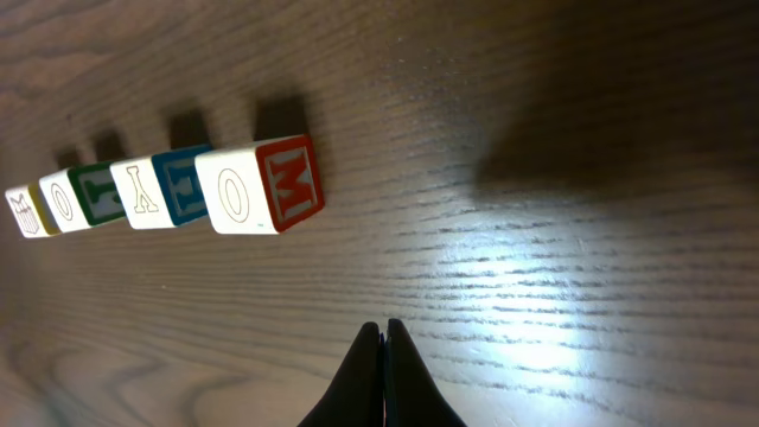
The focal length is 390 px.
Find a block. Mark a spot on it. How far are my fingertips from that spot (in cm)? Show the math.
Where the fingertips would meet: pixel (375, 353), depth: about 9.5 cm
Block: pixel (259, 177), depth: about 12.3 cm
Forward = object depth - fingertip depth = 12.3 - 9.5 = 2.8 cm
Right of the fingertips: about -3.7 cm
Down from the fingertips: about -4.6 cm
Straight-line distance = sqrt(forward^2 + right^2 + down^2) = sqrt(2.8^2 + (-3.7)^2 + (-4.6)^2) = 6.5 cm
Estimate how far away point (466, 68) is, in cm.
11.3
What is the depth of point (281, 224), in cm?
13.1
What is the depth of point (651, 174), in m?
0.10
